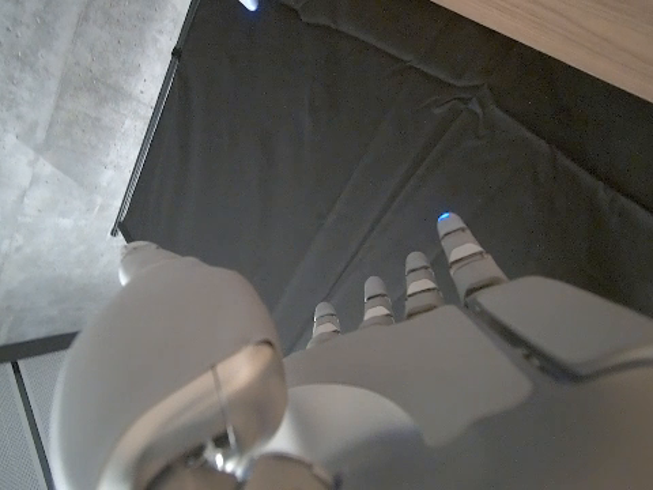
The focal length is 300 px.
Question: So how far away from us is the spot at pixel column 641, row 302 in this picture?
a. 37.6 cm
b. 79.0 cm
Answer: a

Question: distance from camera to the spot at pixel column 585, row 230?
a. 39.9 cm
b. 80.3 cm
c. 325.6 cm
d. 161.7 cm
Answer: a

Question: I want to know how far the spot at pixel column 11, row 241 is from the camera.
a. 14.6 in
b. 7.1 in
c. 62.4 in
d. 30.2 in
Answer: d

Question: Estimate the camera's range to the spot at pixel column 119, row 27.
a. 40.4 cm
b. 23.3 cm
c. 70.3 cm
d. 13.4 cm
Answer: c

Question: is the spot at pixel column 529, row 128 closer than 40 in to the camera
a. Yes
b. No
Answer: a

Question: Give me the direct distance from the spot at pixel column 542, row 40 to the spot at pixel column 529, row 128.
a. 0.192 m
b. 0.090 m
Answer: b

